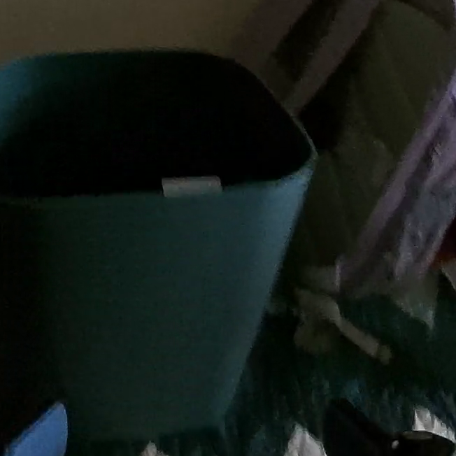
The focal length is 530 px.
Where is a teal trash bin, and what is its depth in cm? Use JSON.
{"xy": [149, 194], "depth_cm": 26.3}
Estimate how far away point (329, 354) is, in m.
0.570
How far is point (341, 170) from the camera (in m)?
0.517
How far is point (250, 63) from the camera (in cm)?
57.6
